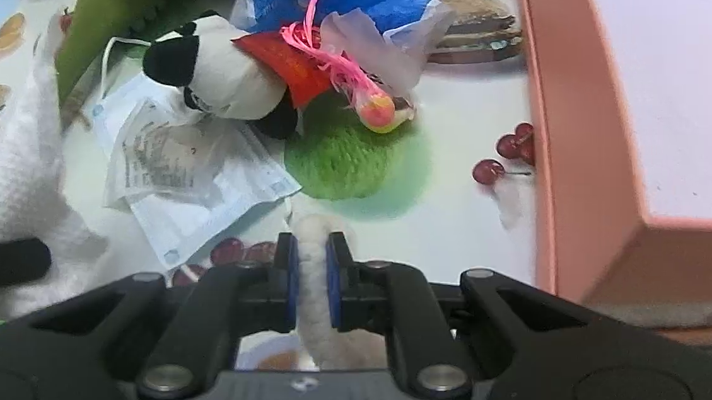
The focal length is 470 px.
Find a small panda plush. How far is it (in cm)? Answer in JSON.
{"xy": [220, 78], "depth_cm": 25.0}
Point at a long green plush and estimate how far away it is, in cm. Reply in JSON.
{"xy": [115, 4], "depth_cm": 37.5}
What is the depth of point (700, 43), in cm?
28.0
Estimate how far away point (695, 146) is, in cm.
22.5
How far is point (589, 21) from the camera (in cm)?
15.9
